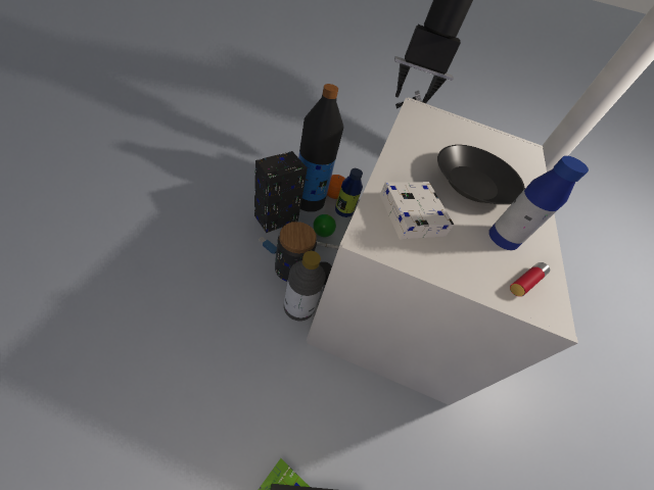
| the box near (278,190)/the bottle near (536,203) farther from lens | The box |
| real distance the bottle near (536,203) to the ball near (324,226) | 0.458 m |
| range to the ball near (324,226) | 0.764 m |
